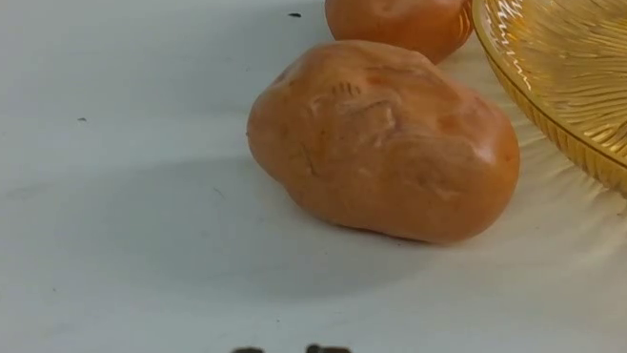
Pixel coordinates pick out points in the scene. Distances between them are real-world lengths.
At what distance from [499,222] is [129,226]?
0.14 meters

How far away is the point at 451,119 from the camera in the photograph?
0.27 meters

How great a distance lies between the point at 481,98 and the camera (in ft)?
0.94

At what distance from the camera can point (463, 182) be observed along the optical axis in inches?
10.63

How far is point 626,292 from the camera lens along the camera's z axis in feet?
0.95

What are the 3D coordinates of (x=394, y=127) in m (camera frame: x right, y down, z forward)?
(0.025, -0.015, 0.270)

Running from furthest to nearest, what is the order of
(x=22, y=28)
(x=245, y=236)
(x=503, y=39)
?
(x=22, y=28) → (x=503, y=39) → (x=245, y=236)

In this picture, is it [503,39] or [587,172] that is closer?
[587,172]

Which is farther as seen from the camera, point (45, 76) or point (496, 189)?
point (45, 76)

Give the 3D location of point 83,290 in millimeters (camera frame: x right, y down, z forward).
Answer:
(-78, 39, 289)

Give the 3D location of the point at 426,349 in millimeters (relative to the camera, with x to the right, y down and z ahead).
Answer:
(35, 55, 272)

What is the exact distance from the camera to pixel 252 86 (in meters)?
0.38

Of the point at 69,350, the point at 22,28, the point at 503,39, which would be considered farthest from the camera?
the point at 22,28

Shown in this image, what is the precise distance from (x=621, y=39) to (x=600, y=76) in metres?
0.03

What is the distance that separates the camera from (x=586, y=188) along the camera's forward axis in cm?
32.9

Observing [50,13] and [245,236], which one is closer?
[245,236]

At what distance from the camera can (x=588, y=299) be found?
28.8cm

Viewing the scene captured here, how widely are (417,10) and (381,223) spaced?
0.10 metres

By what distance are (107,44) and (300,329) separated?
0.20m

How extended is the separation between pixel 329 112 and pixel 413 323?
74 millimetres

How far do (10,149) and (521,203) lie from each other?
0.20 meters

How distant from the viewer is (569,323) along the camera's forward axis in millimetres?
281

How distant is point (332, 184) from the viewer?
0.930 feet
